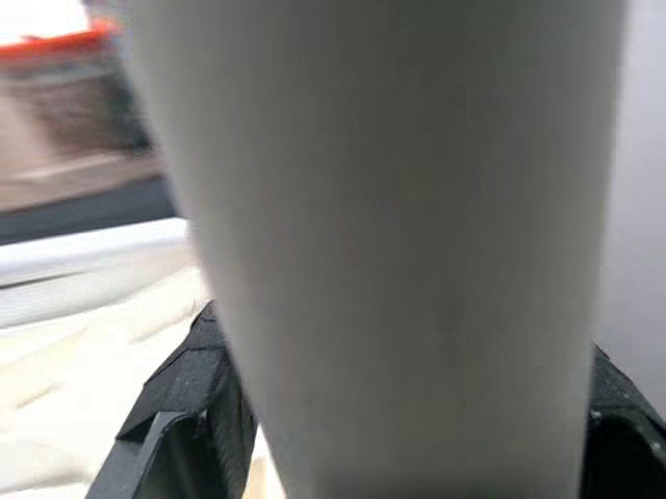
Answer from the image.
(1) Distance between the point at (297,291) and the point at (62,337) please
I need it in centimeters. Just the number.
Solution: 32.9
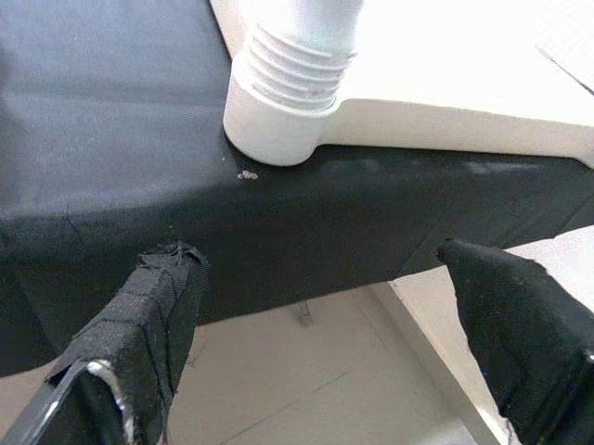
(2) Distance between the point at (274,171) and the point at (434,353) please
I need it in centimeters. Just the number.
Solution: 89.0
